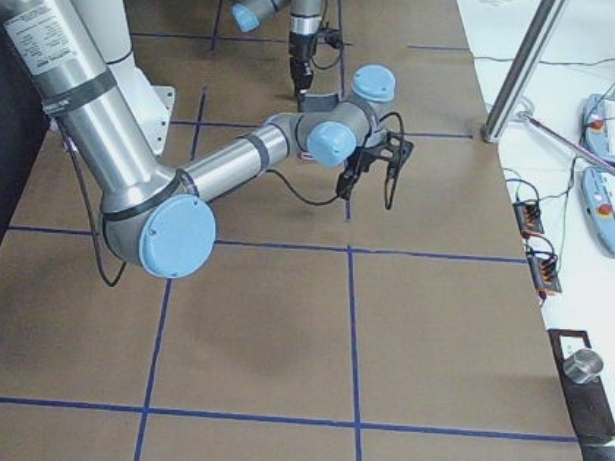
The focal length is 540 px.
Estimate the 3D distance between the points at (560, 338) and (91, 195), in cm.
110.9
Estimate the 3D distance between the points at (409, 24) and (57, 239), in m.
1.312
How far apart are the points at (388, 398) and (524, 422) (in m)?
0.251
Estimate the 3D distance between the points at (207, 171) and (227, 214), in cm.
37.5
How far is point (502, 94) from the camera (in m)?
1.330
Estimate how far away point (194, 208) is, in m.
0.720
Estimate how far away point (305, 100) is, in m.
1.510
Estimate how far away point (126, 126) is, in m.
0.673
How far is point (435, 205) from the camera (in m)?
1.314
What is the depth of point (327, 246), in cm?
124.3
